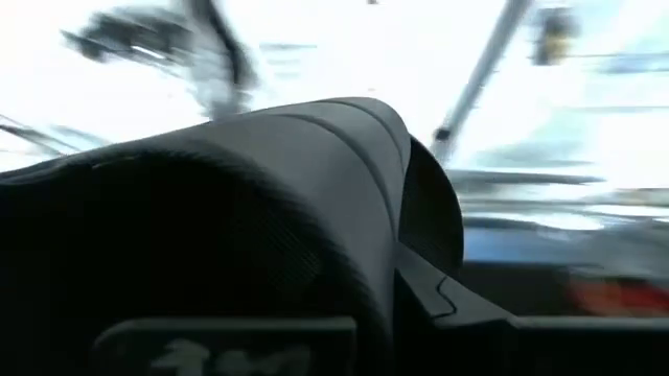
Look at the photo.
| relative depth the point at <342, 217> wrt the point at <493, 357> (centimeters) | 3.2 |
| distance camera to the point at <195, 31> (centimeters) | 54.1 |
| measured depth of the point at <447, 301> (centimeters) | 6.3 |
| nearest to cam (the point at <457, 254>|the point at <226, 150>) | point at <226, 150> |
